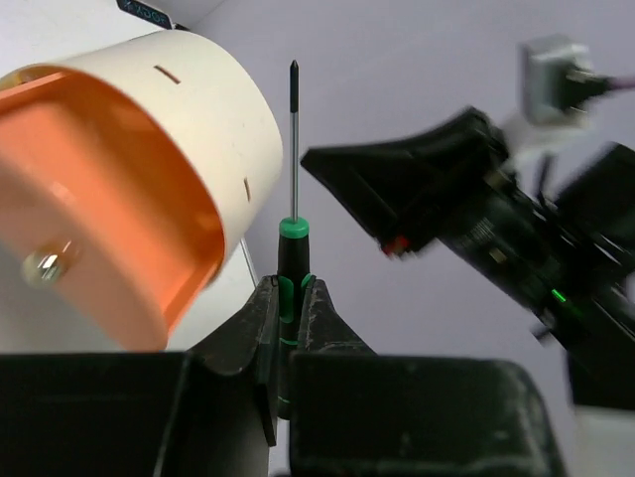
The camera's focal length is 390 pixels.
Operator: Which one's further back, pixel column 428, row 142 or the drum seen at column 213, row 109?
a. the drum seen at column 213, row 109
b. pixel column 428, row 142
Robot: a
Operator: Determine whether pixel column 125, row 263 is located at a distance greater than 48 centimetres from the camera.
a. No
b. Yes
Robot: a
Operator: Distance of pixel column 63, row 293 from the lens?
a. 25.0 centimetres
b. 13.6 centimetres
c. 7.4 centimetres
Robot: a
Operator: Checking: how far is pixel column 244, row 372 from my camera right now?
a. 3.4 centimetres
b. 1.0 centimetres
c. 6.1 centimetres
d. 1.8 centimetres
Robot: c
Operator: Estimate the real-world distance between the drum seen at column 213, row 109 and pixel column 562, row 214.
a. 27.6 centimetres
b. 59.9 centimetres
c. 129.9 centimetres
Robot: a
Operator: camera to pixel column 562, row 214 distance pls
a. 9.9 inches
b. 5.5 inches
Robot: a
